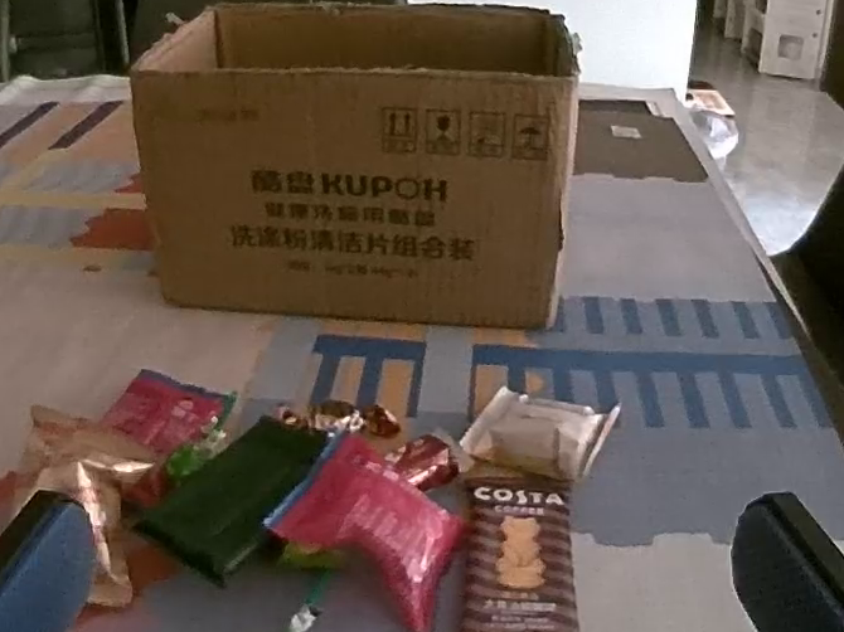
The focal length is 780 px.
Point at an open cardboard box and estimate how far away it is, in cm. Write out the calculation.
Location: (360, 183)
Endpoints: (137, 150), (572, 171)
Size in pixels = √((572 - 137)² + (171 - 150)²) = 436 px
Physical size ≈ 23.2 cm
Depth = focal length · physical size / size in pixels = 780 · 23.2 / 436 = 41.5 cm
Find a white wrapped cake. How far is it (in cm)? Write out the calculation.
Location: (539, 432)
Endpoints: (531, 473), (545, 398)
Size in pixels = √((545 - 531)² + (473 - 398)²) = 76 px
Physical size ≈ 3.5 cm
Depth = focal length · physical size / size in pixels = 780 · 3.5 / 76 = 35.9 cm
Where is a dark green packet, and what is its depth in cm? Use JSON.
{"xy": [231, 497], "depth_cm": 30.0}
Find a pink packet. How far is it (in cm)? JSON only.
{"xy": [392, 529], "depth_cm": 27.8}
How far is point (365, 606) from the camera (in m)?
0.285
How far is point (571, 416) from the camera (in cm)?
33.9
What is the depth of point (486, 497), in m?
0.325
